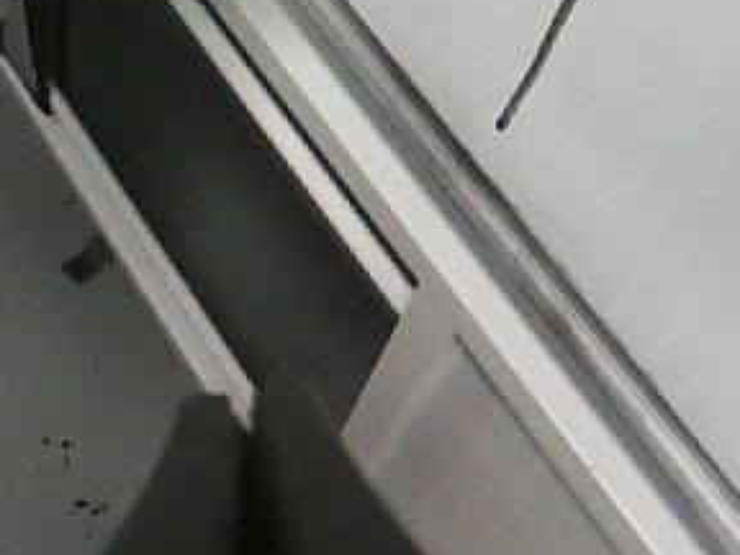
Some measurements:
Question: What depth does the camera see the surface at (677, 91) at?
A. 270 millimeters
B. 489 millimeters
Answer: A

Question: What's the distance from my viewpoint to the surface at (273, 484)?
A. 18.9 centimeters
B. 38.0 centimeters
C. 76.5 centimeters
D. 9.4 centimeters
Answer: D

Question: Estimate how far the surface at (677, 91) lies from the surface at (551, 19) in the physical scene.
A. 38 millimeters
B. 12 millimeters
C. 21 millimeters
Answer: A

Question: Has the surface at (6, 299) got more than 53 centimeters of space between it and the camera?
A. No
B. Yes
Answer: B

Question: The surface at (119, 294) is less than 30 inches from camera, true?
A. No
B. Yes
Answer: A

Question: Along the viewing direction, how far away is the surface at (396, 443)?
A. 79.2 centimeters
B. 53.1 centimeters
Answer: B

